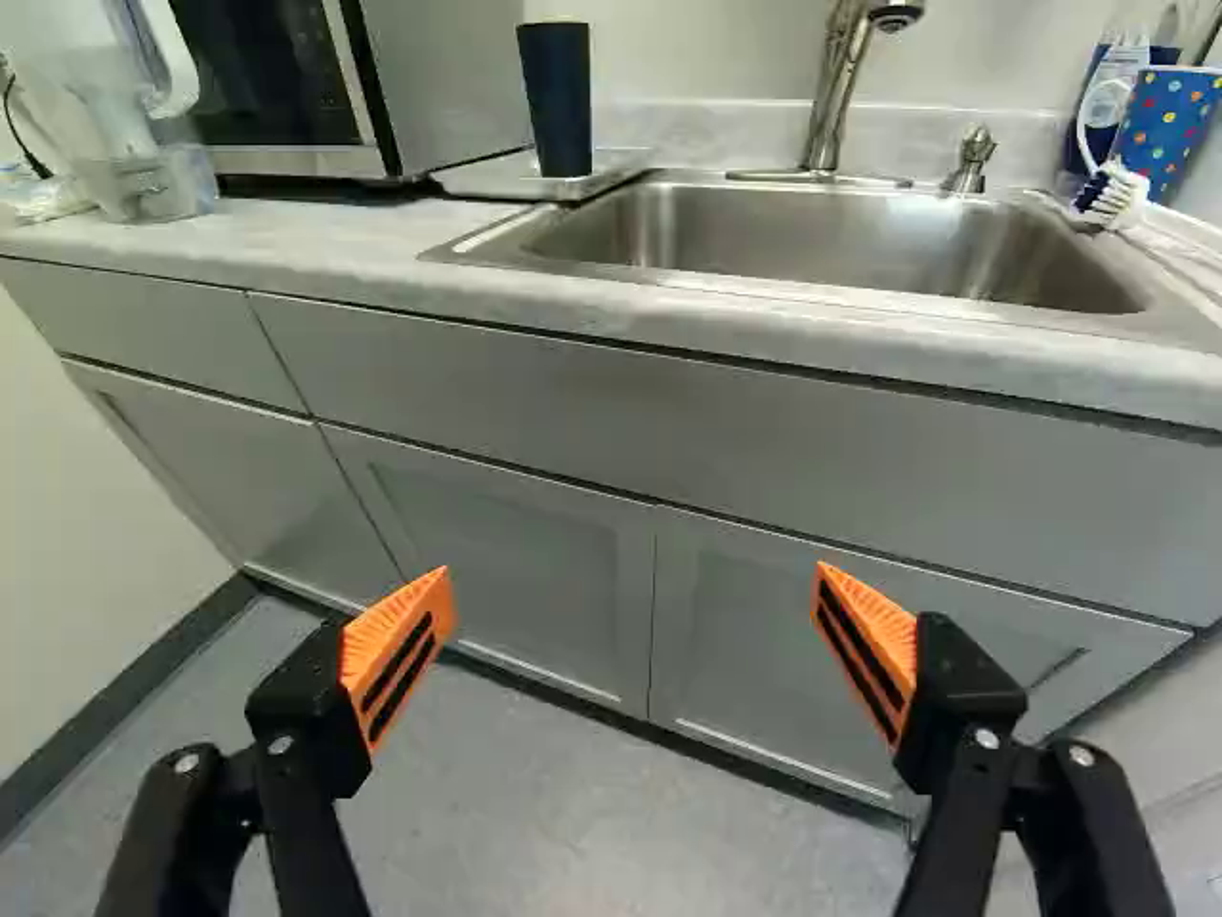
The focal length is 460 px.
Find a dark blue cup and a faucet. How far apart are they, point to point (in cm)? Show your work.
Dark blue cup: at (554, 48), depth ≈ 52.0 cm
Faucet: at (833, 75), depth ≈ 56.1 cm
Gap in the image plane ≈ 34.3 cm
Depth gap = 56.1 − 52.0 = 4.1 cm
Straight-line distance = √(gap in the image plane² + depth gap²) = √(34.3² + 4.1²) = 34.5 cm
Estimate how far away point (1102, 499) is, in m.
0.306
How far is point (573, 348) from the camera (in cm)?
36.7
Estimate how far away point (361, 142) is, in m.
0.530
